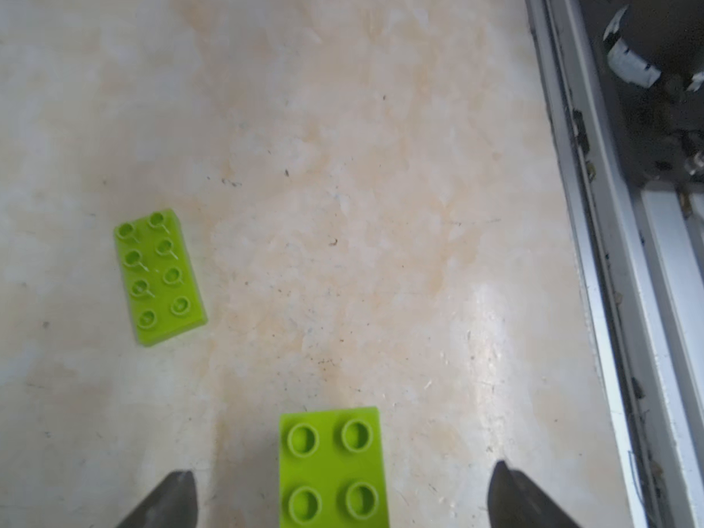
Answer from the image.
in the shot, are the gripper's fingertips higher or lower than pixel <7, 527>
higher
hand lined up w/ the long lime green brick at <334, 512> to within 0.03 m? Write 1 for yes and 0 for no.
1
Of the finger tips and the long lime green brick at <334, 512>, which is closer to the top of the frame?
the finger tips
